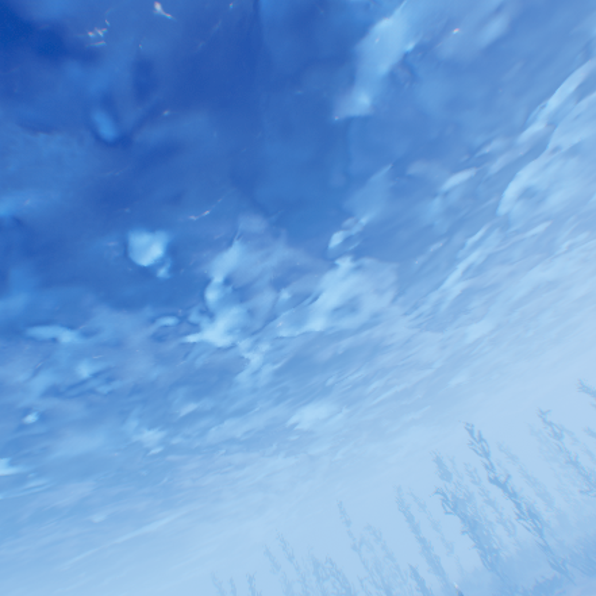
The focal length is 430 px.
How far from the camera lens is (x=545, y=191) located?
58.6ft

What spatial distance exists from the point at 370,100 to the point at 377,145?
1.36 m

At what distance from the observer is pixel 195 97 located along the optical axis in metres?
8.43

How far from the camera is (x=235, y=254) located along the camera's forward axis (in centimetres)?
1218

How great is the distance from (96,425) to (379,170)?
13.2 metres

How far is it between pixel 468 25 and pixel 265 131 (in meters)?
4.92

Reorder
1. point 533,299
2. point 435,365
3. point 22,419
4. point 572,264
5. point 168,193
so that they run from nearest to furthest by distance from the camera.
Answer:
point 168,193 → point 22,419 → point 572,264 → point 533,299 → point 435,365

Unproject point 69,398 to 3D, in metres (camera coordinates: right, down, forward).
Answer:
(-7.60, 3.33, 13.46)

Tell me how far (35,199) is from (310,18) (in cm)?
615

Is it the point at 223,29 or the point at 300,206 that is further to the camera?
the point at 300,206

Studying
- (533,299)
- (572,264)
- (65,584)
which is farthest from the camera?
(65,584)

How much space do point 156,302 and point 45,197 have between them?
4361mm

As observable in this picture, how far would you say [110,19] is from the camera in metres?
6.89

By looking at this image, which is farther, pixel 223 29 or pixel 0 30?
pixel 223 29

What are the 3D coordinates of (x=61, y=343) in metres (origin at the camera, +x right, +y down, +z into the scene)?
(-6.62, 1.30, 11.45)

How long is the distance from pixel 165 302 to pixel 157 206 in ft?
11.1

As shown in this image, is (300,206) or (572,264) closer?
(300,206)

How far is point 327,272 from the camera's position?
49.3ft

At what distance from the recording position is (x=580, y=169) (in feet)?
58.5

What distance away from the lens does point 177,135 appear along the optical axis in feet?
28.9

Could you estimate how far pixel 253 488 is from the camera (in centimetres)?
3444

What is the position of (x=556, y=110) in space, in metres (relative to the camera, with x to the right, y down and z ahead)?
(7.55, -5.46, 14.23)

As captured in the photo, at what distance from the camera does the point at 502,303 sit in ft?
85.1
